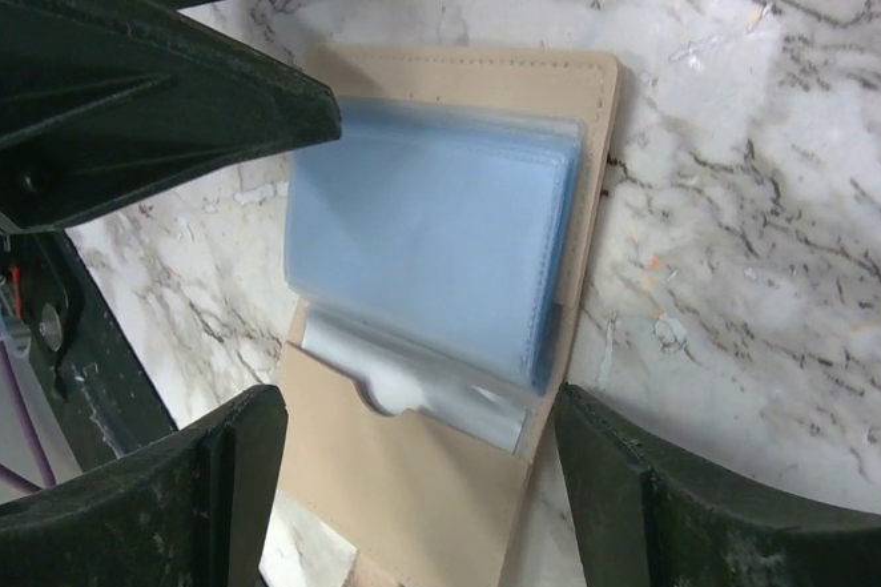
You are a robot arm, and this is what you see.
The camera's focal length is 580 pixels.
In camera coordinates, the tan leather at (409, 485) has a depth of 18.0 cm.
